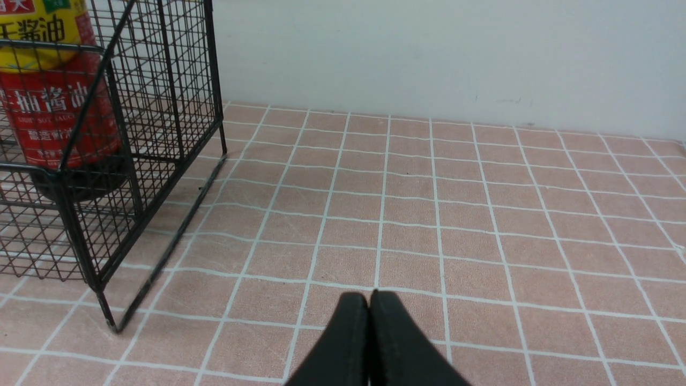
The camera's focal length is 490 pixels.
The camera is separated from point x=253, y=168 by 48.2 cm.
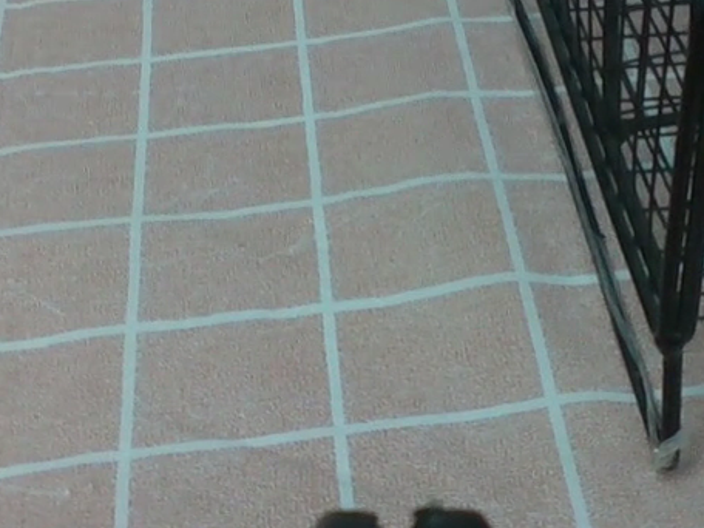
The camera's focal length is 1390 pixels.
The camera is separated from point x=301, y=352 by 33.6 cm.
